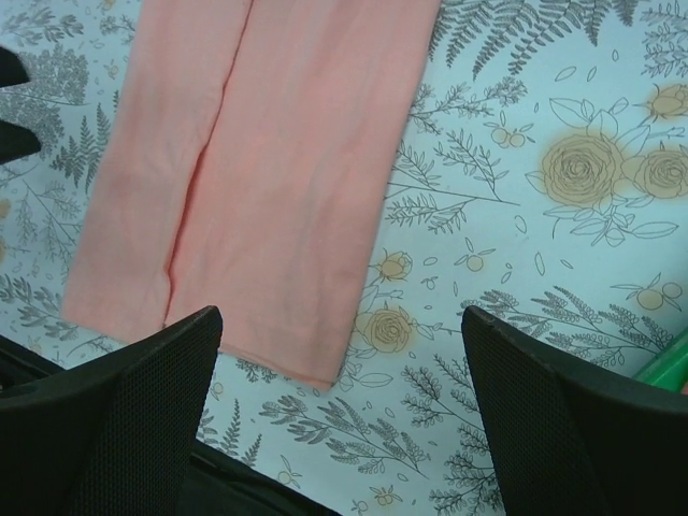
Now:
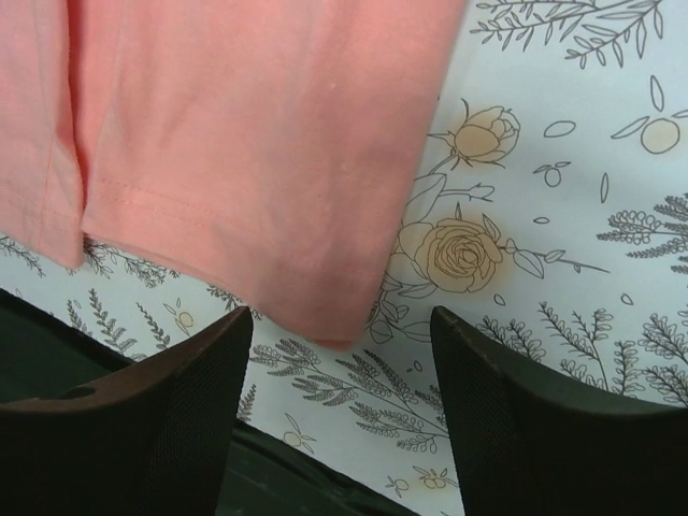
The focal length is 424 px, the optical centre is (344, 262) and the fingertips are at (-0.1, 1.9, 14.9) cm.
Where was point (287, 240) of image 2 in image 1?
[293, 319]
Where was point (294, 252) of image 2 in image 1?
[296, 326]
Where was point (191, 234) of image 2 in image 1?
[234, 325]
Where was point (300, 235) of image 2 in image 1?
[301, 316]
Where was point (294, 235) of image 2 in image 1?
[297, 316]
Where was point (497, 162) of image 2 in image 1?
[403, 278]
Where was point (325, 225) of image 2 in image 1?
[315, 309]
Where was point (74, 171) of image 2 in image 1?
[167, 289]
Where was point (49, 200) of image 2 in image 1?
[145, 308]
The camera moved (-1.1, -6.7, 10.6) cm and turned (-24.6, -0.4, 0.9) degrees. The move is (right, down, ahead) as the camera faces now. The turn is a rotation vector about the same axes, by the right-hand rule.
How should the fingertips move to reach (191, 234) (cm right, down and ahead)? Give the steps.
In image 1: (234, 325)
Lens distortion: small
Without the rotation = (234, 325) rotated by (24.6, 0.4, -0.9) degrees = (234, 141)
Parallax in y = 141 - 234 = -93 px
Pixels from centre = 141 - 262 = -121 px
Depth = (focal length · move down - pixels from centre · move ahead) / parallax = (424 · (-6.7) - (-121) · 10.6) / (-93) = (-2840.8 - (-1282.6)) / (-93) = -1558.2 / (-93) = 16.8 cm
Right of the camera = (x - centre x) · depth / focal length = (191 - 344) · 16.8 / 424 = -6.1 cm
Down from the camera = (y - centre y) · depth / focal length = (234 - 262) · 16.8 / 424 = -1.1 cm
Offset = (right, down, depth) - fingertips = (-6.1, -1.1, 16.8) - (-0.1, 1.9, 14.9) = (-6.0, -3.0, 1.9) cm
Between the fingers? no
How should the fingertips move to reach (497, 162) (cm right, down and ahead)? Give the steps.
In image 1: (403, 278)
Lens distortion: small
Without the rotation = (403, 278) rotated by (24.6, 0.4, -0.9) degrees = (410, 86)
Parallax in x = 410 - 497 = -87 px
Pixels from centre = 410 - 344 = 66 px
Depth = (focal length · move right - pixels from centre · move ahead) / parallax = (424 · (-1.1) - 66 · 10.6) / (-87) = (-466.4 - 699.6) / (-87) = -1166 / (-87) = 13.4 cm
Right of the camera = (x - centre x) · depth / focal length = (497 - 344) · 13.4 / 424 = 4.8 cm
Down from the camera = (y - centre y) · depth / focal length = (162 - 262) · 13.4 / 424 = -3.2 cm
Offset = (right, down, depth) - fingertips = (4.8, -3.2, 13.4) - (-0.1, 1.9, 14.9) = (4.9, -5.1, -1.5) cm
Between the fingers? no
